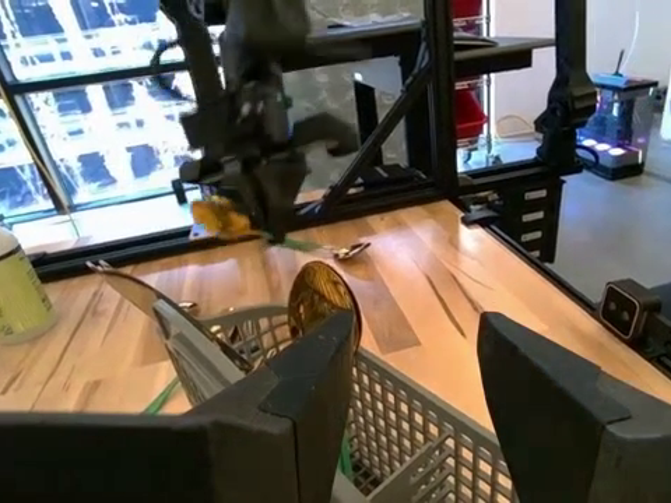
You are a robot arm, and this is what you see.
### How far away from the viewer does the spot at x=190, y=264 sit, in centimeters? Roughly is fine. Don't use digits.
Seventy-seven centimetres

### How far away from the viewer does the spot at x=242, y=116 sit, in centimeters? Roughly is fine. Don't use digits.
Forty centimetres

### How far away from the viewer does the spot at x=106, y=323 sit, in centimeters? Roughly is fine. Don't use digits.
Sixty-four centimetres

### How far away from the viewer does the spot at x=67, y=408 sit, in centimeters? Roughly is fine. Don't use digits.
Fifty centimetres

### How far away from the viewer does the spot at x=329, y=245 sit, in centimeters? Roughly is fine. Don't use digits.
Seventy-five centimetres

